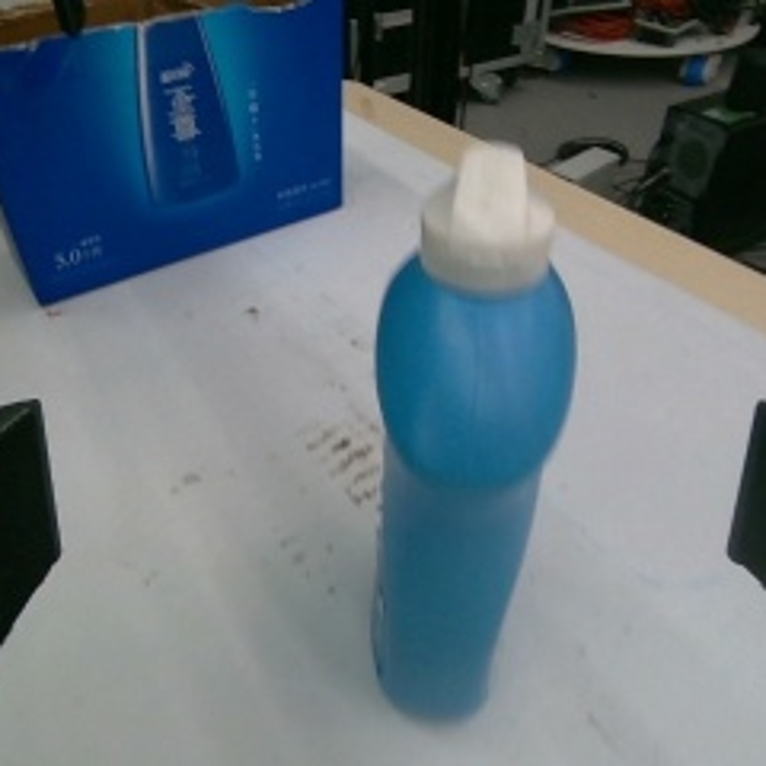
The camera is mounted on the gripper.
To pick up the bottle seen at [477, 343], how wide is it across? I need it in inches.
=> 1.6 inches
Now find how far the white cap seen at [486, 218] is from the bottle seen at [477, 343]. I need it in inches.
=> 1.0 inches
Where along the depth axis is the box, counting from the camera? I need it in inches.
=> 17.4 inches
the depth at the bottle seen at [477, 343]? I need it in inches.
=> 6.0 inches
